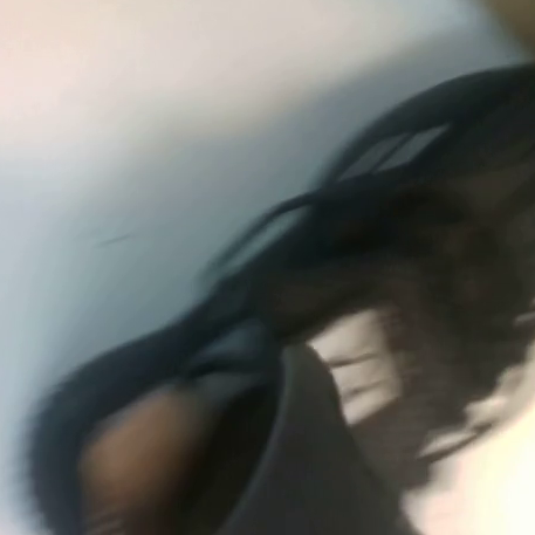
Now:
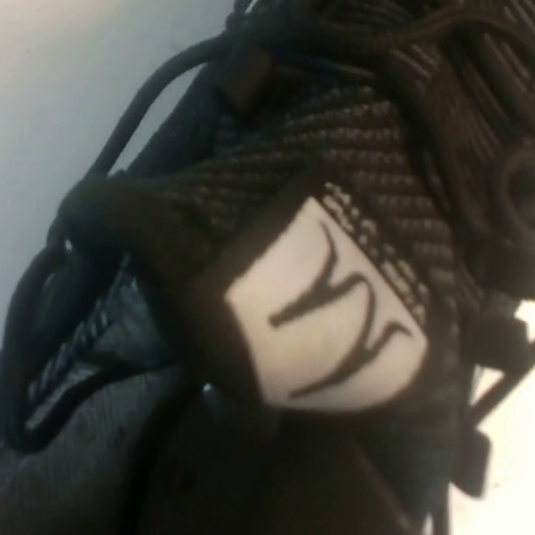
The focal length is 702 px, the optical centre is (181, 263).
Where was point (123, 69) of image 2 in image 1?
[278, 159]
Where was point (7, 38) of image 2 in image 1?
[211, 119]
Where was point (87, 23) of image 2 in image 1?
[264, 123]
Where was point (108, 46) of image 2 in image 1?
[273, 141]
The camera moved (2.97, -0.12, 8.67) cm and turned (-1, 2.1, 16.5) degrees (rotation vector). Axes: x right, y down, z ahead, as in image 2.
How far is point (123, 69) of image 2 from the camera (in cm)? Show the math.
Match in image 1: (278, 159)
Lens distortion: small
Corrected for the turn = (278, 159) rotated by (1, -2.1, -16.5) degrees = (217, 127)
Parallax in x = 217 − 123 = 94 px
Pixels from centre = 217 − 181 = 36 px
Depth = (focal length × move right − pixels from centre × move ahead) ÷ parallax = (702 × 2.97 − 36 × 8.67) ÷ 94 = (2084.94 − 312.12) ÷ 94 = 1772.82 ÷ 94 = 18.9 cm
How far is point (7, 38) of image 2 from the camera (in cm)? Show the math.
Match in image 1: (211, 119)
Lens distortion: small
Corrected for the turn = (211, 119) rotated by (1, -2.1, -16.5) degrees = (142, 107)
Parallax in x = 142 − 7 = 135 px
Pixels from centre = 142 − 181 = -39 px
Depth = (focal length × move right − pixels from centre × move ahead) ÷ parallax = (702 × 2.97 − (-39) × 8.67) ÷ 135 = (2084.94 − (-338.13)) ÷ 135 = 2423.07 ÷ 135 = 17.9 cm
